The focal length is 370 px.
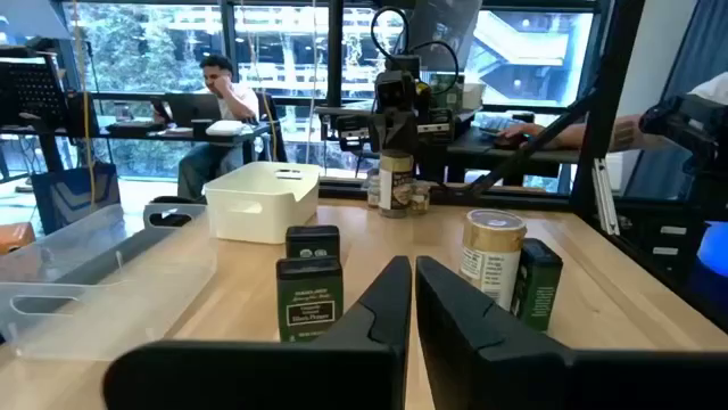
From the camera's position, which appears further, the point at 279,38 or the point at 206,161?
the point at 279,38

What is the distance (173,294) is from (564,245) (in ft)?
1.82

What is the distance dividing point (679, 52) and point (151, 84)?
398.5 cm

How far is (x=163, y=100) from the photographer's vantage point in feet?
7.93

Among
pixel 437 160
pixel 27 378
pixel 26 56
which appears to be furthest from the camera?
pixel 26 56

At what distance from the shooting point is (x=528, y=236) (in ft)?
2.00

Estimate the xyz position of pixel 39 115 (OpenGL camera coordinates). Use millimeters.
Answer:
(-1805, 516, -2007)

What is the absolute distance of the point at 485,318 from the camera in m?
0.07

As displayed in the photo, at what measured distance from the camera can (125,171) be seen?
3.46 m

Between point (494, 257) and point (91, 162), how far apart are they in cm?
304.7

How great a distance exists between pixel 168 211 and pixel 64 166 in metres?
2.82

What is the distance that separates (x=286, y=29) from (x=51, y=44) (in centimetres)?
175.0

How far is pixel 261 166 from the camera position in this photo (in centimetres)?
70.6

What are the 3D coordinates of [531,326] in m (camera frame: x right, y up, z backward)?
(0.166, -0.118, -0.370)

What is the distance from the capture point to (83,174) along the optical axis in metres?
2.63

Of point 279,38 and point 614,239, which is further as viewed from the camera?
point 279,38

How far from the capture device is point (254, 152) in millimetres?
2598

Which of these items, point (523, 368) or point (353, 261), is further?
point (353, 261)

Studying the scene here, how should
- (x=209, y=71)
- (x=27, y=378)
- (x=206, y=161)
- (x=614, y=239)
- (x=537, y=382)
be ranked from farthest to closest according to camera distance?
(x=206, y=161) > (x=209, y=71) > (x=614, y=239) > (x=27, y=378) > (x=537, y=382)

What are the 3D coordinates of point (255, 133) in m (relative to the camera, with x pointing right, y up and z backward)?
(-0.700, 0.473, -2.305)

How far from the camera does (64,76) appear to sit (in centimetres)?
201.3

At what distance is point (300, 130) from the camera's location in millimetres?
3469

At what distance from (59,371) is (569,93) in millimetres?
4003
